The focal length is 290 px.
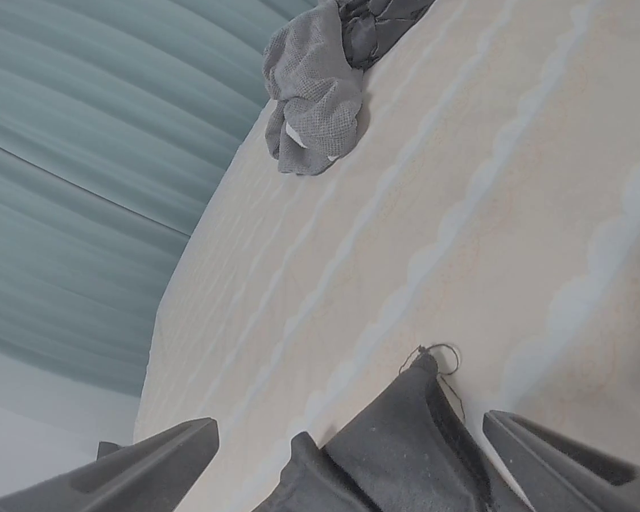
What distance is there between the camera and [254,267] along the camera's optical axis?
383 millimetres

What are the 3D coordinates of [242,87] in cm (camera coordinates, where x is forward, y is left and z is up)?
(126.5, 37.1, 78.7)

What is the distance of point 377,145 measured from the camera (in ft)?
0.822

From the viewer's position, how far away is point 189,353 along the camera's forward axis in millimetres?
526

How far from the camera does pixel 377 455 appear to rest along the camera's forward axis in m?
0.123

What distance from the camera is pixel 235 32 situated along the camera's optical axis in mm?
1137

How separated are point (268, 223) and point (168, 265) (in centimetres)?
144.5

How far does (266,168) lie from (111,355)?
6.797ft

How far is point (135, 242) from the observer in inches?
58.22

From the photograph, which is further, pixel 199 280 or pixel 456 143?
pixel 199 280

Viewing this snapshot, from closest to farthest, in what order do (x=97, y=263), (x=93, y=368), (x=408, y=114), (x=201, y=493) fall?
1. (x=408, y=114)
2. (x=201, y=493)
3. (x=97, y=263)
4. (x=93, y=368)

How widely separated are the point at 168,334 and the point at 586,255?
97.8cm

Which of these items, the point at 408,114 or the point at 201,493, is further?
the point at 201,493

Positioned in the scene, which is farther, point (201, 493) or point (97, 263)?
point (97, 263)

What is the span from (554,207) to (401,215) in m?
0.096

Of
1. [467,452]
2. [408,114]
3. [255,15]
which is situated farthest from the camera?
[255,15]

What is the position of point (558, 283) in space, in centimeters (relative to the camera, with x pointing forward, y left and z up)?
(9.4, -9.4, -1.0)

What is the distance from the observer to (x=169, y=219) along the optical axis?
1.474 metres

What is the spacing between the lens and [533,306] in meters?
0.100

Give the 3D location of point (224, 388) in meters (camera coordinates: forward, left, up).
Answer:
(0.321, 0.114, -0.154)

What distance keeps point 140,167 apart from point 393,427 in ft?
5.161

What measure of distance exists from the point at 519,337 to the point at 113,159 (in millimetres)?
1645

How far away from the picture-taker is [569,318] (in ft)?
0.283
